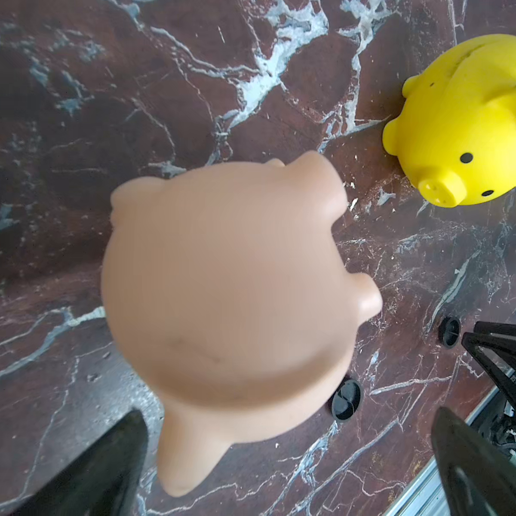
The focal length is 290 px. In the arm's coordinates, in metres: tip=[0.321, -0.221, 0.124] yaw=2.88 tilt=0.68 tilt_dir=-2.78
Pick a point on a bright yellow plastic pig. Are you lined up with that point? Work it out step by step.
Bright yellow plastic pig: pixel (465, 138)
Where the gripper would land if it went straight down: (196, 328)
Offset right in the image ~ 0.158 m
Offset up in the image ~ 0.113 m
Image right, in the arm's axes = (cos(yaw), sin(yaw)) = (cos(2.88), sin(2.88)) = (-0.966, 0.259)
Image up, in the arm's axes = (-sin(yaw), cos(yaw)) = (-0.259, -0.966)
Move = offset right * image right + offset up * image up = 0.158 * (-0.966, 0.259) + 0.113 * (-0.259, -0.966) = (-0.182, -0.068) m
Target = tip + move = (0.321, -0.221) + (-0.182, -0.068) = (0.139, -0.289) m
Distance to move = sqrt((-0.182)**2 + (-0.068)**2) = 0.194 m
Lined up (within 0.02 m)? 0.194 >= 0.02, so no
